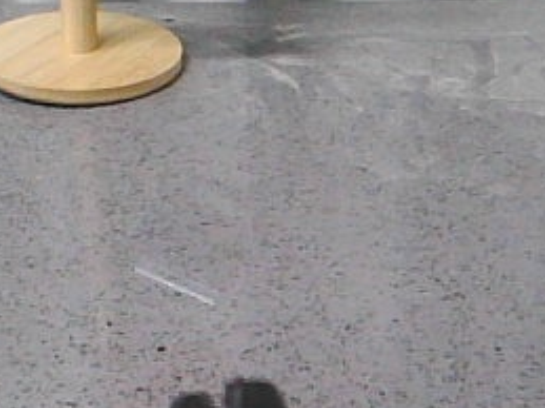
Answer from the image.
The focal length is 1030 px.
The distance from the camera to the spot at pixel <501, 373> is 374 mm.
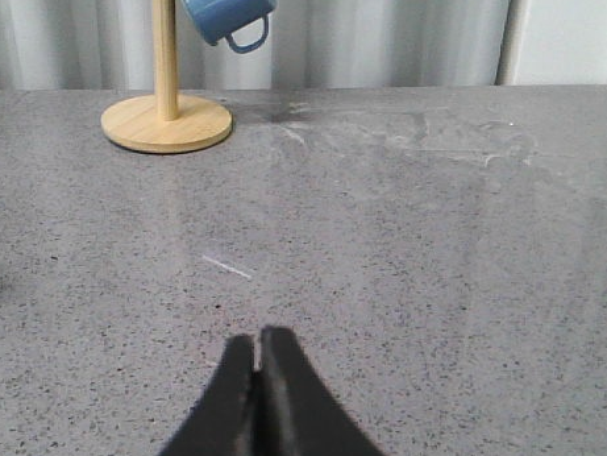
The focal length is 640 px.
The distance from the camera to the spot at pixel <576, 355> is 357 mm.
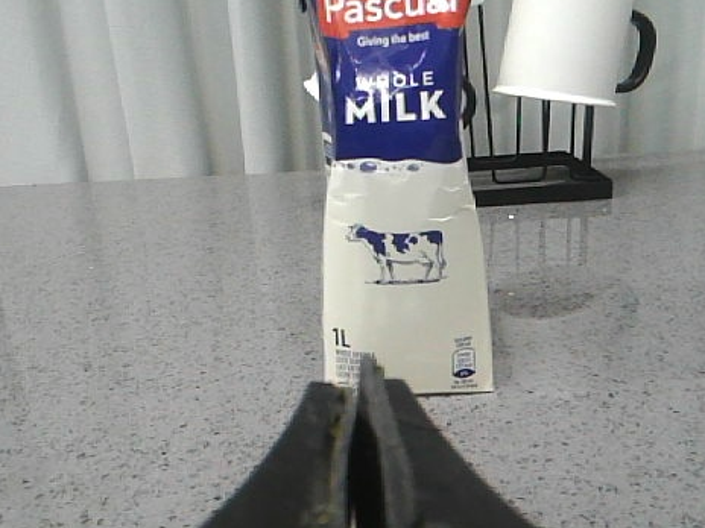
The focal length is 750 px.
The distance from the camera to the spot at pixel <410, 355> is 321 mm.
